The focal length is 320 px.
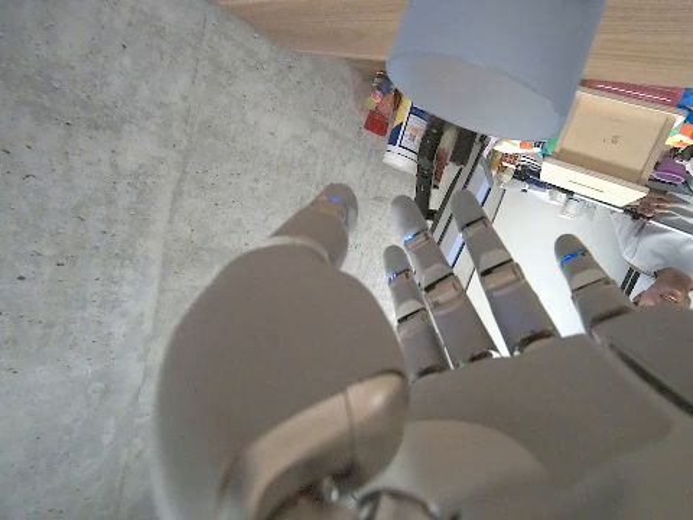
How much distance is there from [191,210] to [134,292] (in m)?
0.219

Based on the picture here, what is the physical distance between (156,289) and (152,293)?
0.013 meters

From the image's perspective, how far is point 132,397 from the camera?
0.923m

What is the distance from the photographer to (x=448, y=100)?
15.4cm

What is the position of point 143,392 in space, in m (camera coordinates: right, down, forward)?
(-0.532, 0.328, 0.937)

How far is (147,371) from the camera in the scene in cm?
92.7

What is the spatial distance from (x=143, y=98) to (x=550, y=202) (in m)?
2.086

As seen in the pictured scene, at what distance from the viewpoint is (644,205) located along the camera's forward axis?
1.069m

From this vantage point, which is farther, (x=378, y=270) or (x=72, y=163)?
(x=378, y=270)

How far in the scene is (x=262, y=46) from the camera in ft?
2.738

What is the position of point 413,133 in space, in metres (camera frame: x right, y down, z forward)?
(0.203, -0.341, 0.938)

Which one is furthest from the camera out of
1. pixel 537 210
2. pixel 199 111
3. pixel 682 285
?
pixel 537 210

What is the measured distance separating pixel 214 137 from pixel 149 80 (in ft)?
0.489

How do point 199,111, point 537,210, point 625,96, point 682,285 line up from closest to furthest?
point 625,96, point 199,111, point 682,285, point 537,210

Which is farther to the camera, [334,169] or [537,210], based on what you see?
[537,210]

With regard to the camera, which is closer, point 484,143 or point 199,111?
point 484,143

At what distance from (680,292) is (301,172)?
4.879 feet

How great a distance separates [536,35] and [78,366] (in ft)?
3.327

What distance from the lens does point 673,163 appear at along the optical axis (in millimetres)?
603

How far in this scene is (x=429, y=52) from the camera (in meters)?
0.125

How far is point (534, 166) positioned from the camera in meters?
1.397

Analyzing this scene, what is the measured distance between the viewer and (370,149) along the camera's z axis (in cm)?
117.6

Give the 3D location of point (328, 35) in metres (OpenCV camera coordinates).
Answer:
(-0.028, -0.392, 0.640)
